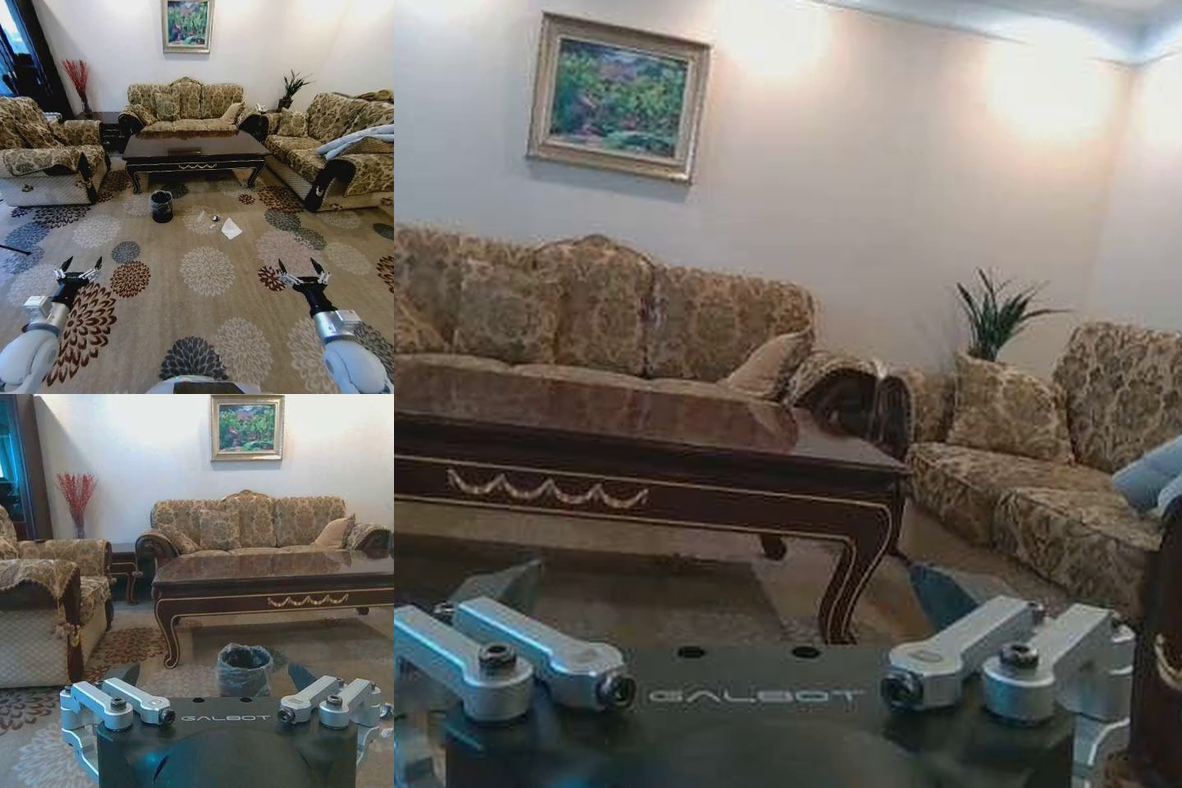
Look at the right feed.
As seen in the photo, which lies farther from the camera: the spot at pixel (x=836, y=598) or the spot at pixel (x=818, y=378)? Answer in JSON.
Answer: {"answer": "spot at pixel (x=818, y=378)"}
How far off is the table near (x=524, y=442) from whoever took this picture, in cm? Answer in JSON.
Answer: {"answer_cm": 168}
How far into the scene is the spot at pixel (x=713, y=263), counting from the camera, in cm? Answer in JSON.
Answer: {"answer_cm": 382}
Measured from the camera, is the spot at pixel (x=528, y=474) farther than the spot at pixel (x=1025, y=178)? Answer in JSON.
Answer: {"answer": false}
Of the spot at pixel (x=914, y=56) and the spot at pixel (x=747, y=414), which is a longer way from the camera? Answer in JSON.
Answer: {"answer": "spot at pixel (x=914, y=56)"}
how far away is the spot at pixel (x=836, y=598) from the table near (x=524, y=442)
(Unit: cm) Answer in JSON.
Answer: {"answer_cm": 85}
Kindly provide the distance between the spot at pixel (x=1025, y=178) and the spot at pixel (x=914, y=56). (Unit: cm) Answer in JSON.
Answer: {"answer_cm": 85}
